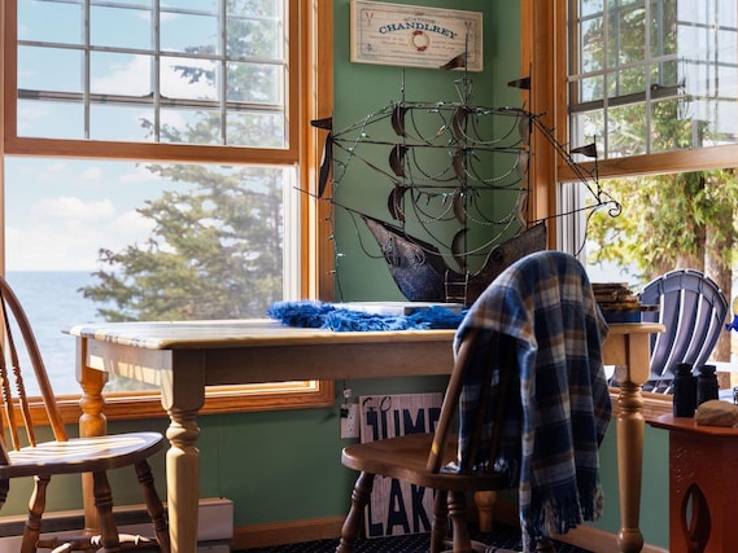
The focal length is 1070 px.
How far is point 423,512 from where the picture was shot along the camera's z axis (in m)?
4.06

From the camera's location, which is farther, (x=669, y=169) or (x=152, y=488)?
(x=669, y=169)

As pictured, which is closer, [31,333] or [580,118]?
[31,333]

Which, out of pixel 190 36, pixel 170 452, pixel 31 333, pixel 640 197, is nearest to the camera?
pixel 170 452

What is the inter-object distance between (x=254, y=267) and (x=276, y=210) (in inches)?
9.1

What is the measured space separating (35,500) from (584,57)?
243 centimetres

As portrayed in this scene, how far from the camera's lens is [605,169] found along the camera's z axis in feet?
12.4

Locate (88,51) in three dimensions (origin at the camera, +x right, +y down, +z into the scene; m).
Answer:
(-0.96, -0.78, 3.66)

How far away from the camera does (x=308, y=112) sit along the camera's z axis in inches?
156

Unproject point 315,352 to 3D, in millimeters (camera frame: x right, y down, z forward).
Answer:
(-136, 196, 2729)

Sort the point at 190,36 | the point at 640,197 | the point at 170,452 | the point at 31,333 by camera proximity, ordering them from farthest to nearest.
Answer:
the point at 640,197
the point at 190,36
the point at 31,333
the point at 170,452

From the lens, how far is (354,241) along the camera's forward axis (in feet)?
13.2

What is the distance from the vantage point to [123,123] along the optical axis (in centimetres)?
372

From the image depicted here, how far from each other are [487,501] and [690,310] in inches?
41.3

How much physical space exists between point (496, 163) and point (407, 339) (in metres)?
1.68

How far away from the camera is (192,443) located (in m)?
2.57

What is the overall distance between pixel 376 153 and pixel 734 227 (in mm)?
2336

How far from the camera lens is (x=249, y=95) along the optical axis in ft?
12.8

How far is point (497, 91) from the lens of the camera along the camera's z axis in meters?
4.29

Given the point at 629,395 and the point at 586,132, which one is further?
the point at 586,132

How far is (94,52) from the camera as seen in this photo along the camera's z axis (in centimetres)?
367

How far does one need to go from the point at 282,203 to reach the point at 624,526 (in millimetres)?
1702

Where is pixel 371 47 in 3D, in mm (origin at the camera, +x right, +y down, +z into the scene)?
(10, -872, 4059)
